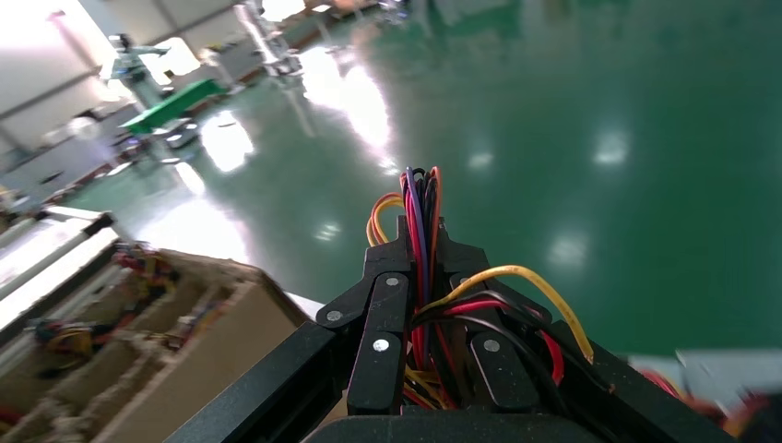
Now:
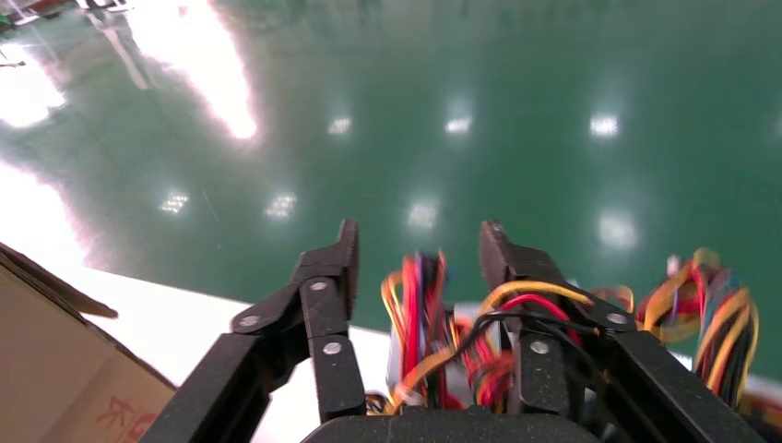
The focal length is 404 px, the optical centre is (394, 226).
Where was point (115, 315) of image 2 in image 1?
hidden
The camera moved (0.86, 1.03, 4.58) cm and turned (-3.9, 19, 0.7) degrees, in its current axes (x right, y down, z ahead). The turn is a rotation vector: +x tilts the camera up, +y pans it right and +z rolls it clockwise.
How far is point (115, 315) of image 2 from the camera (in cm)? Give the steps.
Same point in image 1: hidden, so can't triangulate
Depth ≈ 37.6 cm
